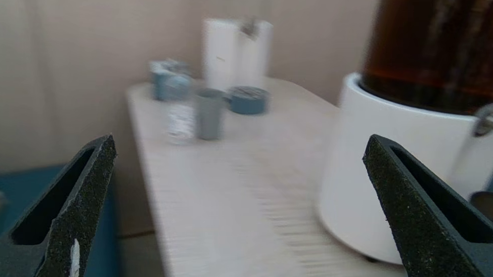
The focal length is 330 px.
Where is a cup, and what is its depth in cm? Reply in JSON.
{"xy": [210, 102], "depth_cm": 78.0}
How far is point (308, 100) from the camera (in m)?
1.10
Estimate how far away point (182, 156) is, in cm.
74.8
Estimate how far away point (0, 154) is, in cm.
121.1
